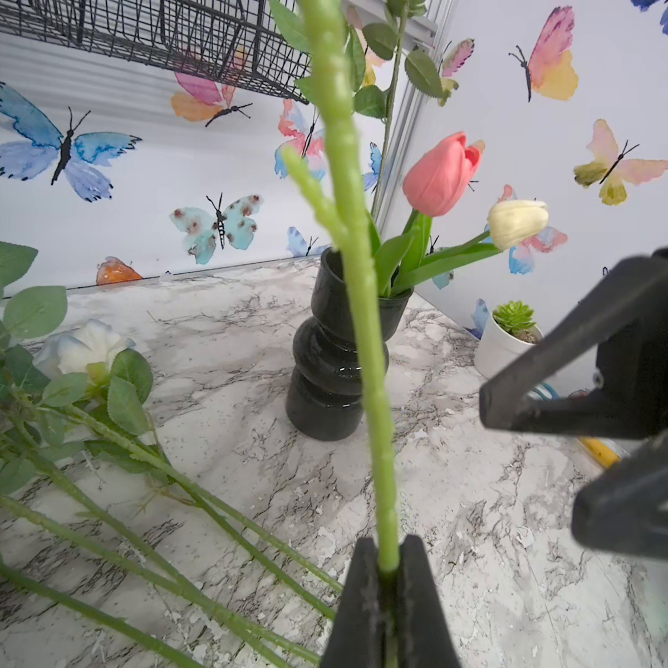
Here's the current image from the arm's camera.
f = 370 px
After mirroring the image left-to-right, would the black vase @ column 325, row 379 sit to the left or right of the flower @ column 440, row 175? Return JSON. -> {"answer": "right"}
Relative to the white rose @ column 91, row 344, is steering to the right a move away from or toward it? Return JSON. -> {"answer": "away from"}
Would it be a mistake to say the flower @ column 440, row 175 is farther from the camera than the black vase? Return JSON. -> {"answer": "yes"}
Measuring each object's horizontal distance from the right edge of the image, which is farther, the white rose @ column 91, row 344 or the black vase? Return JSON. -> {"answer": "the white rose"}
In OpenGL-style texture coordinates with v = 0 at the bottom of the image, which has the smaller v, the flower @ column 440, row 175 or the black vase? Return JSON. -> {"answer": "the black vase"}
